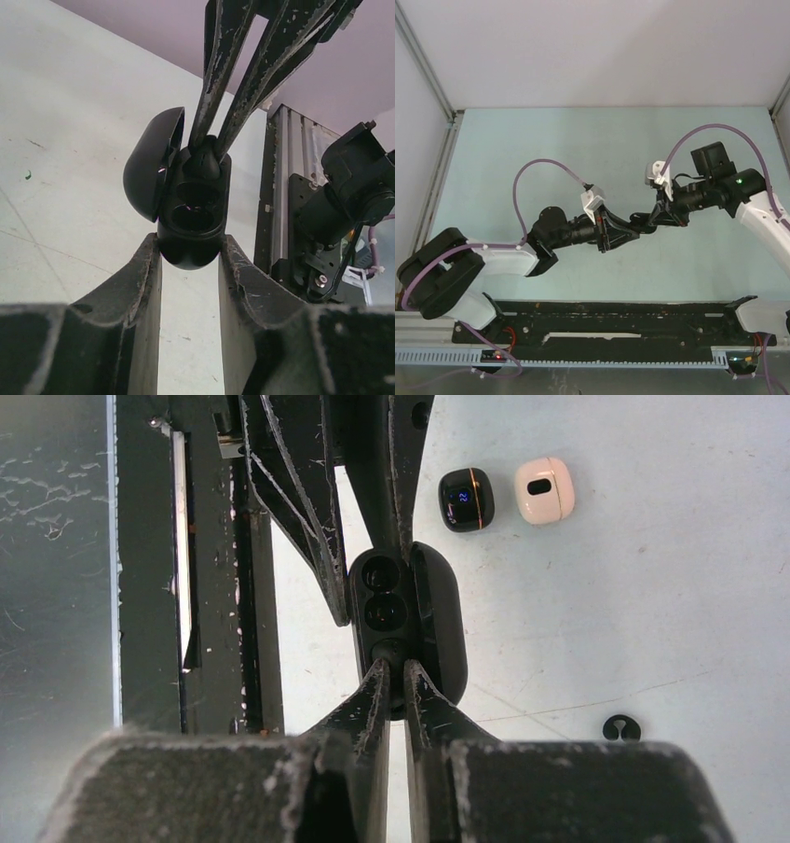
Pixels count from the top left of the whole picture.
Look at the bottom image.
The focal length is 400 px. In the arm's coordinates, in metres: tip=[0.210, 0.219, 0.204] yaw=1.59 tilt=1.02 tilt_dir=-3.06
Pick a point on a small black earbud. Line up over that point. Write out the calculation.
Small black earbud: at (390, 651)
Where the gripper would land: (422, 670)
Offset right in the image: about -0.003 m
Offset up in the image: about 0.006 m
Image right, in the arm's axes = (cos(yaw), sin(yaw)) = (cos(1.59), sin(1.59)) = (-0.019, 1.000)
Image up, in the arm's axes = (-sin(yaw), cos(yaw)) = (-1.000, -0.019)
Move = offset right * image right + offset up * image up = -0.003 * (-0.019, 1.000) + 0.006 * (-1.000, -0.019) = (-0.006, -0.003) m
Goal = tip + move = (0.210, 0.219) + (-0.006, -0.003) = (0.204, 0.216) m
Distance to move = sqrt((-0.006)^2 + (-0.003)^2) = 0.007 m
Lined up to begin with (within 0.02 m)? 0.007 < 0.02, so yes
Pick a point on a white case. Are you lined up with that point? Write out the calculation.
White case: at (545, 489)
Where the gripper would land: (422, 670)
Offset right in the image: about 0.102 m
Offset up in the image: about 0.144 m
Image right, in the arm's axes = (cos(yaw), sin(yaw)) = (cos(1.59), sin(1.59)) = (-0.019, 1.000)
Image up, in the arm's axes = (-sin(yaw), cos(yaw)) = (-1.000, -0.019)
Move = offset right * image right + offset up * image up = 0.102 * (-0.019, 1.000) + 0.144 * (-1.000, -0.019) = (-0.146, 0.099) m
Goal = tip + move = (0.210, 0.219) + (-0.146, 0.099) = (0.064, 0.318) m
Distance to move = sqrt((-0.146)^2 + 0.099^2) = 0.176 m
Lined up (within 0.02 m)? 0.176 >= 0.02, so no
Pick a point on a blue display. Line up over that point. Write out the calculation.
Blue display: at (466, 499)
Where the gripper would land: (422, 670)
Offset right in the image: about 0.039 m
Offset up in the image: about 0.140 m
Image right, in the arm's axes = (cos(yaw), sin(yaw)) = (cos(1.59), sin(1.59)) = (-0.019, 1.000)
Image up, in the arm's axes = (-sin(yaw), cos(yaw)) = (-1.000, -0.019)
Move = offset right * image right + offset up * image up = 0.039 * (-0.019, 1.000) + 0.140 * (-1.000, -0.019) = (-0.141, 0.036) m
Goal = tip + move = (0.210, 0.219) + (-0.141, 0.036) = (0.069, 0.255) m
Distance to move = sqrt((-0.141)^2 + 0.036^2) = 0.146 m
Lined up to begin with (within 0.02 m)? 0.146 >= 0.02, so no
